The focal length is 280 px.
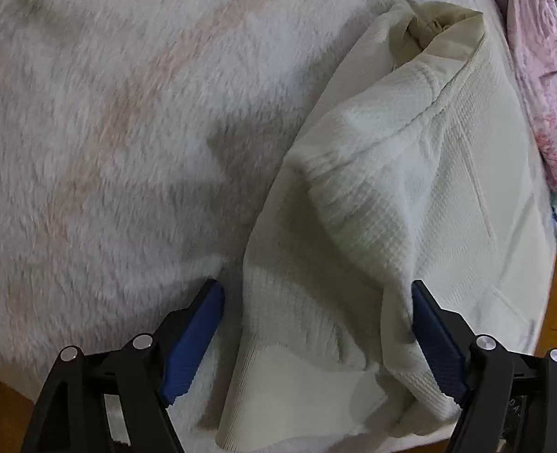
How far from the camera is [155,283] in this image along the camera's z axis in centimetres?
10.0

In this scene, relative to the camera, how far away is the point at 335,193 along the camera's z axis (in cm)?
9.4

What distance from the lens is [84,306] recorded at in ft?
0.280

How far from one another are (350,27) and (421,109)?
76mm

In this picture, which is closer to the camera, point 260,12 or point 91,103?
point 91,103

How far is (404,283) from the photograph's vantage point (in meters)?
0.100

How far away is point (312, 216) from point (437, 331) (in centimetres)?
6.5

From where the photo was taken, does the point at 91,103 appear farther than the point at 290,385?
No

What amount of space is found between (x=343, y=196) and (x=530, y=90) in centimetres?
72.4

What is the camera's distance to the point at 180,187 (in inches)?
4.01

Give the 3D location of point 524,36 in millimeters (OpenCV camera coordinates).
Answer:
(591, -469, 366)

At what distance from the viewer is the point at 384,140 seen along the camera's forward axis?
98 millimetres

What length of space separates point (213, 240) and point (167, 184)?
28 mm

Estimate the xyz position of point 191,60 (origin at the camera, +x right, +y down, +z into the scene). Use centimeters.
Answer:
(-3.7, -6.6, 9.6)

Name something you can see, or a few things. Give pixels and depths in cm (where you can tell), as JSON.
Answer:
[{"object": "cream waffle-knit garment", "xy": [406, 191]}, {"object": "fluffy white blanket", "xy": [106, 99], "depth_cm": 8.2}]

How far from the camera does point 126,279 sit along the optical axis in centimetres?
9.4

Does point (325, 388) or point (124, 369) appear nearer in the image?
point (124, 369)

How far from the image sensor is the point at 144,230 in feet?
0.313
